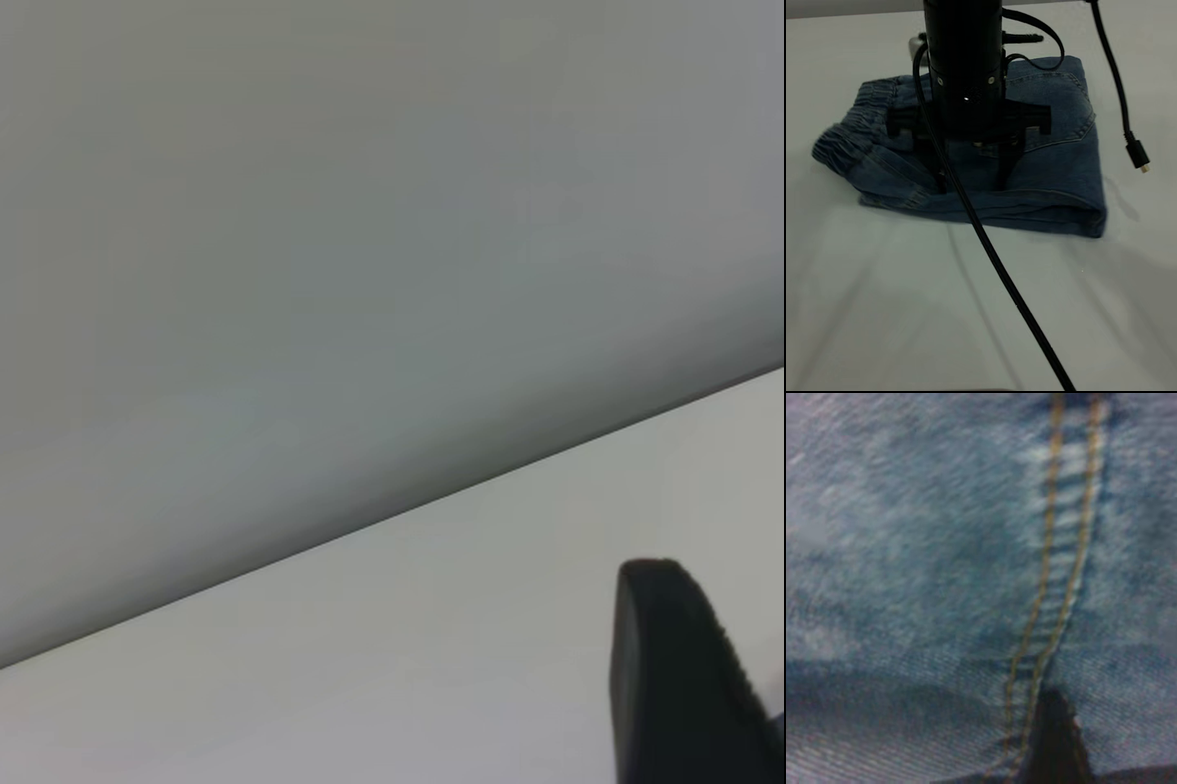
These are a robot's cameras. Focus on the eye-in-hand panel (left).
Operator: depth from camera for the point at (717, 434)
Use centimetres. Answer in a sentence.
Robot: It's roughly 53.3 cm from the lens.
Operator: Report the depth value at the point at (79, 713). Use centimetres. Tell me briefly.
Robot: Roughly 53.8 cm.
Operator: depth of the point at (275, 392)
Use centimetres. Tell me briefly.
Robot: About 54.4 cm.
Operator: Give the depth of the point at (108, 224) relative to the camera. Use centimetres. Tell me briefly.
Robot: Approximately 44.8 cm.
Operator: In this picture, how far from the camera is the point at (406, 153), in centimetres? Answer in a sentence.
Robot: I'd say 45.9 cm.
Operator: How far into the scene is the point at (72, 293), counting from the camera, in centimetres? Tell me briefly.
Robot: Roughly 46.8 cm from the viewpoint.
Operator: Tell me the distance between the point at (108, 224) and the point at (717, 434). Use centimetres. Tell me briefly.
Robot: Roughly 32.5 cm in a straight line.
